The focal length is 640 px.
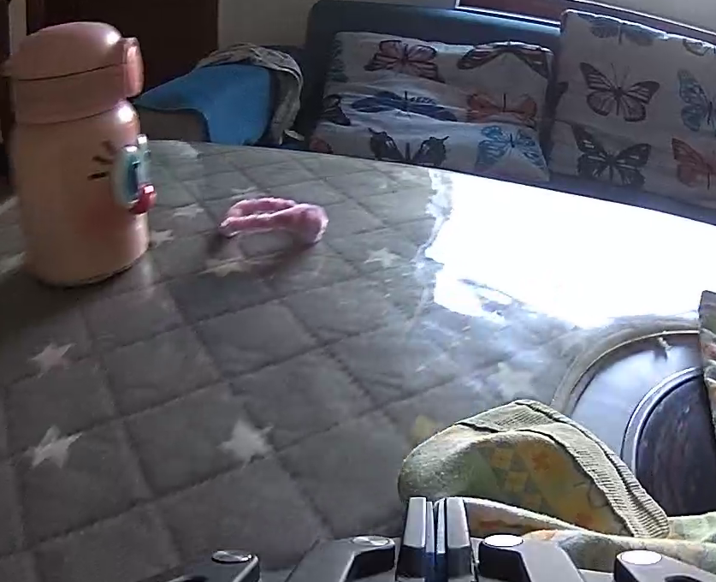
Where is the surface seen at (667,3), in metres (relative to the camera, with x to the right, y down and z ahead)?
(1.176, -1.177, 2.113)

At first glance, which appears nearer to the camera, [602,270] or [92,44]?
[92,44]

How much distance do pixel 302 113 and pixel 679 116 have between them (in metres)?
1.039

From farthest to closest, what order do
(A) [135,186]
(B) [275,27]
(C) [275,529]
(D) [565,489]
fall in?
(B) [275,27]
(A) [135,186]
(C) [275,529]
(D) [565,489]

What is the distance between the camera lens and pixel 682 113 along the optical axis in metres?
1.529

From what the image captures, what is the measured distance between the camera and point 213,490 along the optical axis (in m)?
0.236

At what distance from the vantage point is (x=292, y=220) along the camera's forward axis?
1.339 ft

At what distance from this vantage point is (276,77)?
1.608 meters

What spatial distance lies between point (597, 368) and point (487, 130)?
1.366 metres

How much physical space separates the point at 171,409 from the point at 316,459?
7.3 centimetres

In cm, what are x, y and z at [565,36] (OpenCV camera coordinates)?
(55.8, -72.6, 160.8)

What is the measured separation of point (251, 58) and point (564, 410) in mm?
1542

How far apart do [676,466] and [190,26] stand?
236.3 cm

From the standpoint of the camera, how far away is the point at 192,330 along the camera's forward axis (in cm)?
33.1

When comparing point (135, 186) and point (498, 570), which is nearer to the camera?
point (498, 570)

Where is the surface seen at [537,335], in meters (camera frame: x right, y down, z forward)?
(0.100, 0.024, 0.344)

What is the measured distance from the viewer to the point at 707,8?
2074 millimetres

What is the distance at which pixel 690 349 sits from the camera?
34.1cm

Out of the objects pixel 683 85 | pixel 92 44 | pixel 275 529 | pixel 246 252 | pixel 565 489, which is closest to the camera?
pixel 565 489

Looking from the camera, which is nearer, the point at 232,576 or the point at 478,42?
the point at 232,576

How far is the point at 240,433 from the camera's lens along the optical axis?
26.5 centimetres

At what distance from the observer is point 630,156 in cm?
157.7

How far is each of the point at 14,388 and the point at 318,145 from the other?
4.461 ft
